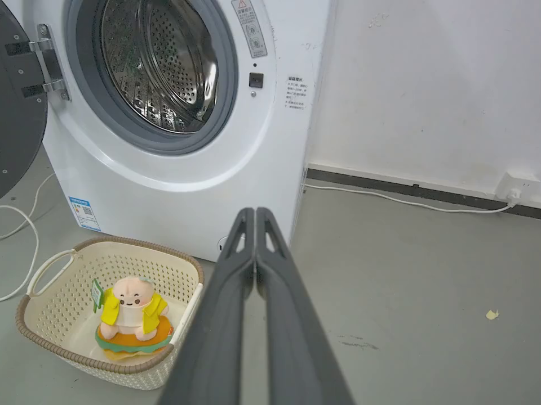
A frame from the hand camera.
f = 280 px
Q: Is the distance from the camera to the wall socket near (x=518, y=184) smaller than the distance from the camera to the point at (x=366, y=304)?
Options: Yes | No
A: No
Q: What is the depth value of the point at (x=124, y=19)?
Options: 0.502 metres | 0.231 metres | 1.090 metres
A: 0.502 metres
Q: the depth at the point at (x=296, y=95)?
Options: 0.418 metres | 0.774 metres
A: 0.418 metres
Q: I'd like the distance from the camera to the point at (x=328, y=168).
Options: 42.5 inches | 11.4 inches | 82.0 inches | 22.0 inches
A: 42.5 inches
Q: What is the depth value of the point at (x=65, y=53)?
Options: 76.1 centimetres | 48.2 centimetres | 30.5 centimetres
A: 48.2 centimetres
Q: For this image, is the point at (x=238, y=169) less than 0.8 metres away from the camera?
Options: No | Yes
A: Yes
